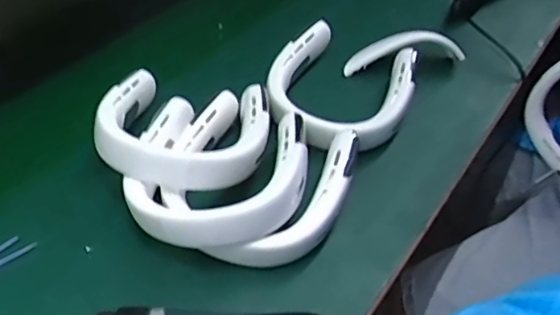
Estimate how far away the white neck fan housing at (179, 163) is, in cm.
62.8
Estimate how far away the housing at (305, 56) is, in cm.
73.0
